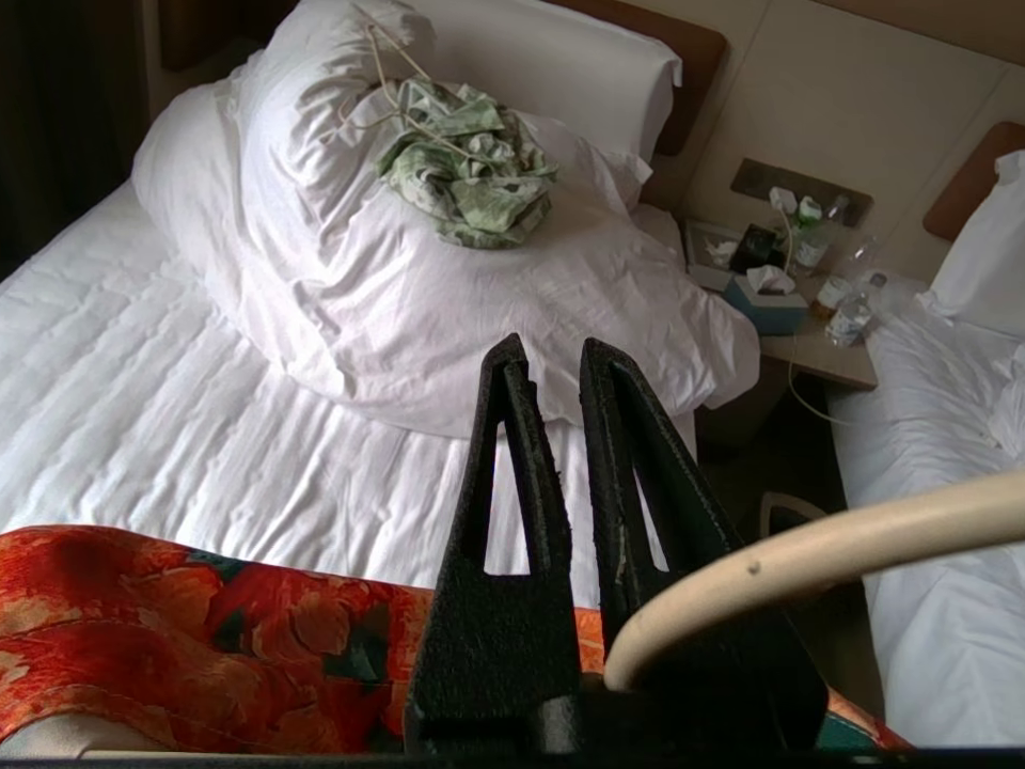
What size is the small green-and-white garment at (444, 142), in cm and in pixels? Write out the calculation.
Actual size ~ 28.9 cm
Opposite edges: (397, 95), (531, 230)
Apparent size = sqrt((531 - 397)**2 + (230 - 95)**2) = 190 px
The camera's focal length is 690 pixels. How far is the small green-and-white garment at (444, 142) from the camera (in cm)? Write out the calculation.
Distance from the camera = focal length * actual size / apparent size = 690 * 28.9 / 190 = 105.0 cm
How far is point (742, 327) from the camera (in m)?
1.26
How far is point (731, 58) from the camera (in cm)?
153.3
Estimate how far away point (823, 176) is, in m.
1.70
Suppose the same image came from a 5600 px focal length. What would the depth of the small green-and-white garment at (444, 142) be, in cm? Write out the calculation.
Distance from the camera = focal length * actual size / apparent size = 5600 * 28.9 / 190 = 851.8 cm
